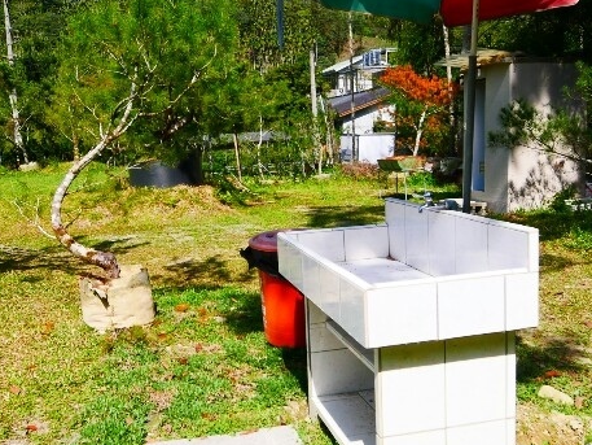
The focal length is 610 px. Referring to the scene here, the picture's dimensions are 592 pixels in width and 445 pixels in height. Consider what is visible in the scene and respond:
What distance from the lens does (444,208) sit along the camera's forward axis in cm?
346

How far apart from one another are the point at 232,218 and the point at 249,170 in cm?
685

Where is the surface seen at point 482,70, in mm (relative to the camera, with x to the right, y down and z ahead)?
(3018, -2491, 10211)

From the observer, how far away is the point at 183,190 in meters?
12.2

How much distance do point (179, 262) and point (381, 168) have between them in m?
10.1

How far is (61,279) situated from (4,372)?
271 cm

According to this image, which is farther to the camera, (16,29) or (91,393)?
(16,29)

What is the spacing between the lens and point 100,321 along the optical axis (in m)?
4.99

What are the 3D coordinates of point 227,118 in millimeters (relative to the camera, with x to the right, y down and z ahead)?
(-1411, -2104, 12231)

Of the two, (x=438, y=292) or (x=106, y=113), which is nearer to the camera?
(x=438, y=292)

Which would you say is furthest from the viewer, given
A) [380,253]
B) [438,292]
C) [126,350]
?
[126,350]

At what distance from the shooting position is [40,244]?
8.79 metres

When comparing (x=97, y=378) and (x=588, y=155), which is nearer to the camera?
(x=97, y=378)

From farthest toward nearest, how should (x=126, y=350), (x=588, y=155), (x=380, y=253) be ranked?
(x=588, y=155) → (x=126, y=350) → (x=380, y=253)

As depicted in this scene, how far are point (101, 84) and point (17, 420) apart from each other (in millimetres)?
6690

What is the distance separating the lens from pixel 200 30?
6614mm

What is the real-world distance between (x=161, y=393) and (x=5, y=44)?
30920 mm

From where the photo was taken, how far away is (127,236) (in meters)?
9.51

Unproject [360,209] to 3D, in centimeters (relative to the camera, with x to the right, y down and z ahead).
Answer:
(116, -25, 1140)

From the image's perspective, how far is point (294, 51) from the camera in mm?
29013

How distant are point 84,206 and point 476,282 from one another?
33.6 feet

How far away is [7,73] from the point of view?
20.6ft

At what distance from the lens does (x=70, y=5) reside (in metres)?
37.6
